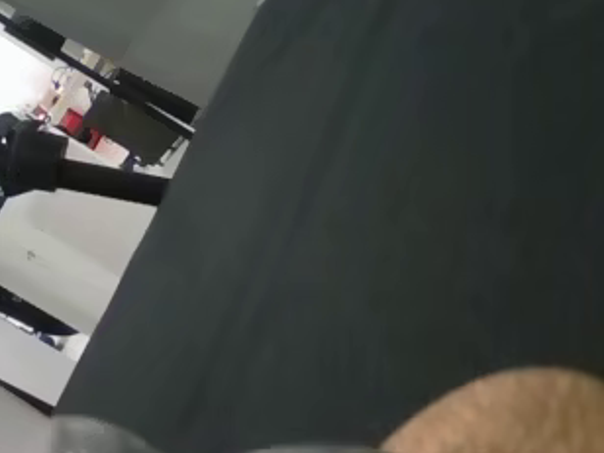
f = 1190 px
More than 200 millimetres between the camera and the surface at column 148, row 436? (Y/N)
Y
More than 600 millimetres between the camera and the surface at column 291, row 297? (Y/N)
N
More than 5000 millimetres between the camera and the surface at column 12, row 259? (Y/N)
N
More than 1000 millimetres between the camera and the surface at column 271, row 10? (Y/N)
N
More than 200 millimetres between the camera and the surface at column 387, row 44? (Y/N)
Y
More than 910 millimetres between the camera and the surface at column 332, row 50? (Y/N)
N
